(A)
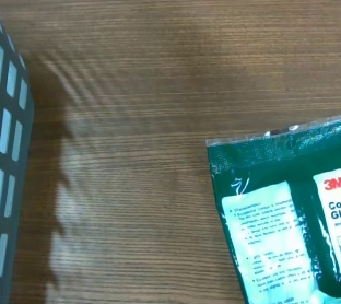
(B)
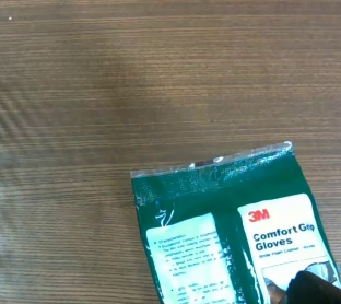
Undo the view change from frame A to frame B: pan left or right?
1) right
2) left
2) left

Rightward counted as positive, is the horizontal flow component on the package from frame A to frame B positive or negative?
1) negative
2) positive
1) negative

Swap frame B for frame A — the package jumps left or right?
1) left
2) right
2) right

